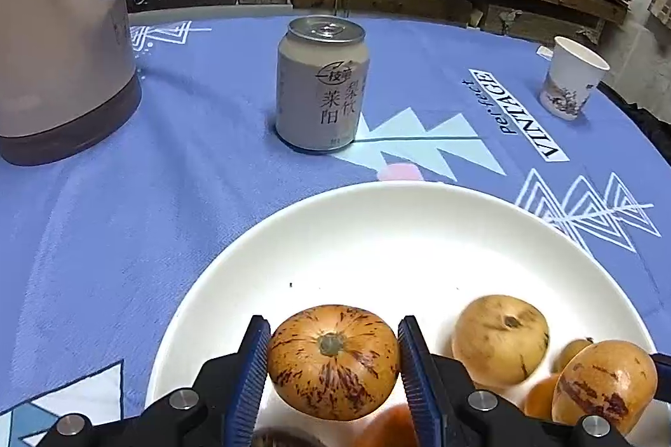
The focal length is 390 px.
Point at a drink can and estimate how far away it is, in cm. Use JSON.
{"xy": [324, 54], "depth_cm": 23.3}
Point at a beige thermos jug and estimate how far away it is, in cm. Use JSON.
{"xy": [38, 57], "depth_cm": 20.0}
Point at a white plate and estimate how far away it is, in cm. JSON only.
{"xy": [391, 249], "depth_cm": 21.6}
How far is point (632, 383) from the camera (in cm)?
9.3
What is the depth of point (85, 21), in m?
0.211
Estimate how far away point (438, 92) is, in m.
0.379
